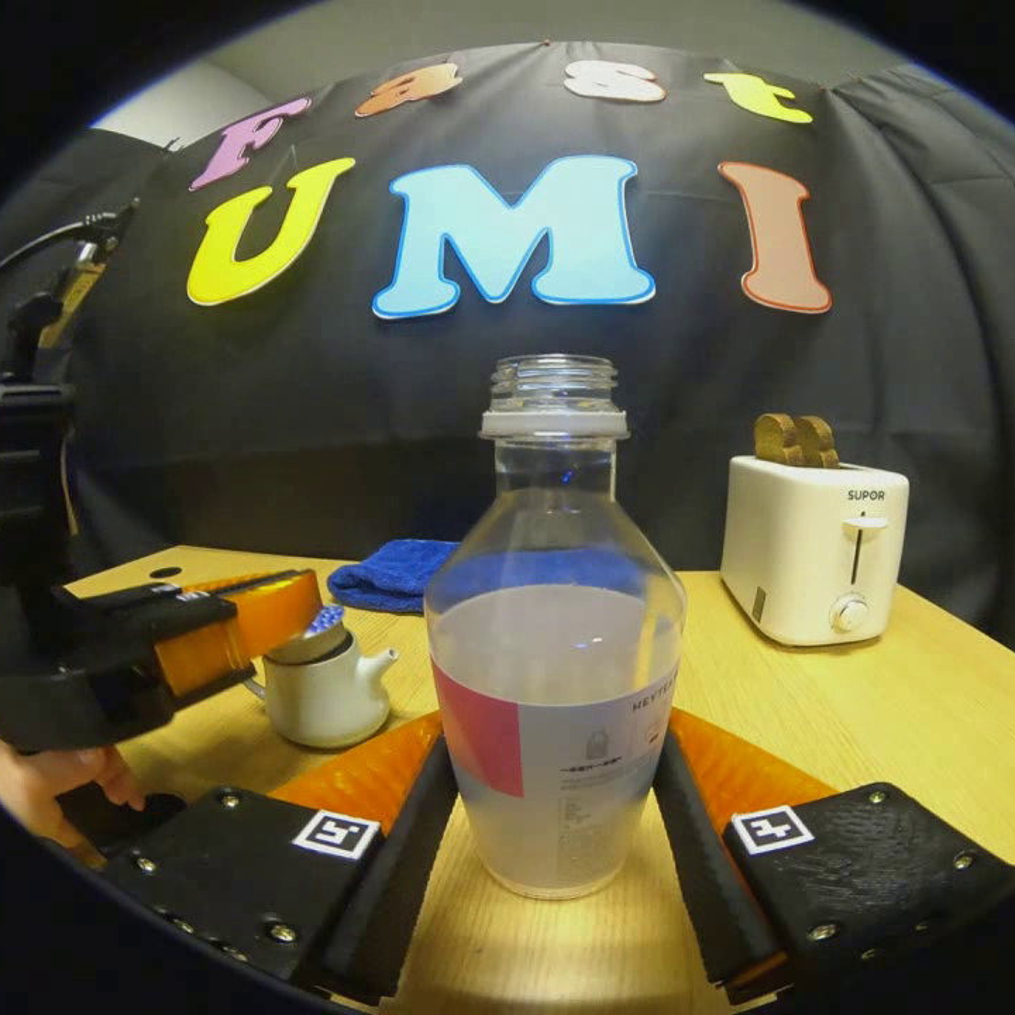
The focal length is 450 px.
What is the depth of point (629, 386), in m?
0.486
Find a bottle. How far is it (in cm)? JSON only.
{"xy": [556, 594], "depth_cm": 8.3}
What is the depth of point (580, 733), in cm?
7.9
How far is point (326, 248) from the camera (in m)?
0.462
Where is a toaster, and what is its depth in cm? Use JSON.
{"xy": [812, 537], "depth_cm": 28.4}
